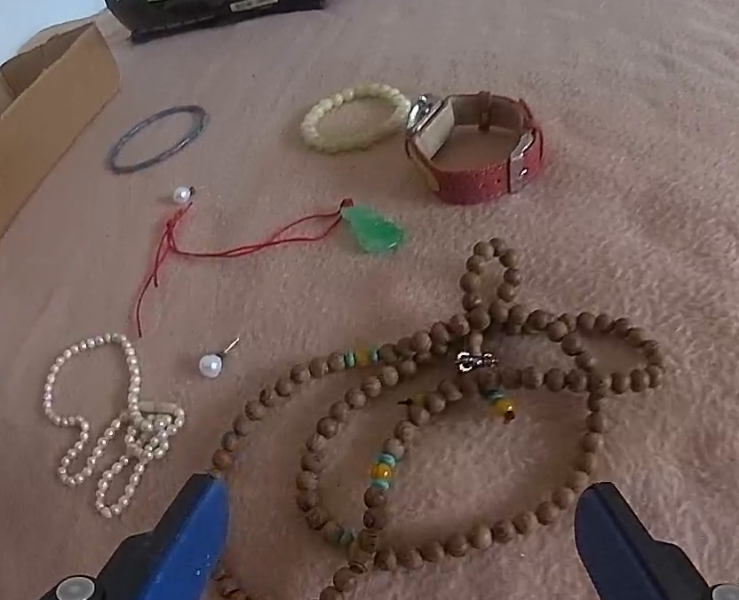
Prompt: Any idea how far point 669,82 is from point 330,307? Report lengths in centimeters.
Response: 22.0 centimeters

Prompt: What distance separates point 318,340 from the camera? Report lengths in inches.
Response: 7.6 inches

